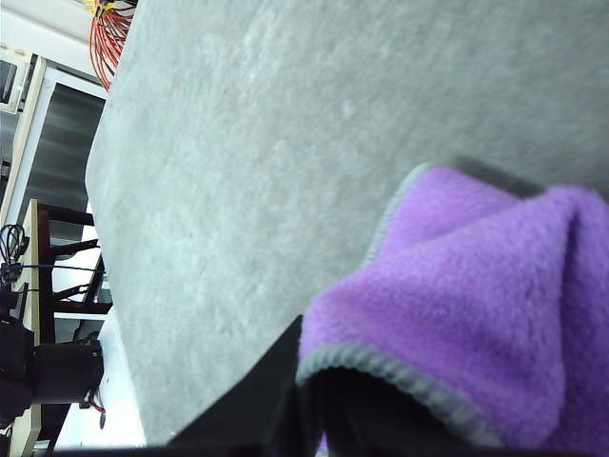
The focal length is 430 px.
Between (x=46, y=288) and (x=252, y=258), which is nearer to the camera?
(x=252, y=258)

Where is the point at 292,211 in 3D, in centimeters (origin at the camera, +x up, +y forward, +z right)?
(0.9, 24.9, -1.2)

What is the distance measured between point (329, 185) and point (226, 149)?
131mm

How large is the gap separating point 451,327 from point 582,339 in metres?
0.041

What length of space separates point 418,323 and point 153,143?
440 millimetres

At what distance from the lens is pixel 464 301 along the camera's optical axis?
9.5cm

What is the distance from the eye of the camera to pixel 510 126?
0.155 metres

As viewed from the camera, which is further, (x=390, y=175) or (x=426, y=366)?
(x=390, y=175)

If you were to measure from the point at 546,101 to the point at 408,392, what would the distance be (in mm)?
119

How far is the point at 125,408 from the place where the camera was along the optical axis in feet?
1.291

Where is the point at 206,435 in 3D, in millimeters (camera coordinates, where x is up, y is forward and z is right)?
(-33, 68, -17)

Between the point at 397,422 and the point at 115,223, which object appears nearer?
the point at 397,422

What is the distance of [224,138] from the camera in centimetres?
33.5

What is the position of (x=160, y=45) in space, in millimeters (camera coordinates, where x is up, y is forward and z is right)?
(217, 516, -182)

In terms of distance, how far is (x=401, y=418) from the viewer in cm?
7.3

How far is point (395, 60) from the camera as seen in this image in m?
0.207

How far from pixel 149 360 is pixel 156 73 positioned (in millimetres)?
326

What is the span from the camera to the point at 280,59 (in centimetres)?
29.1

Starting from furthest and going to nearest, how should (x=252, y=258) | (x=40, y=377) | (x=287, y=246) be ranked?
(x=40, y=377)
(x=252, y=258)
(x=287, y=246)

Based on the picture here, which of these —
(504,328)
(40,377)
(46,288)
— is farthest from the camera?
(46,288)

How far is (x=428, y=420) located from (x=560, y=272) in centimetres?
5.7

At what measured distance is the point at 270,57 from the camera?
301 millimetres

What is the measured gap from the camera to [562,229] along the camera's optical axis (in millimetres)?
110
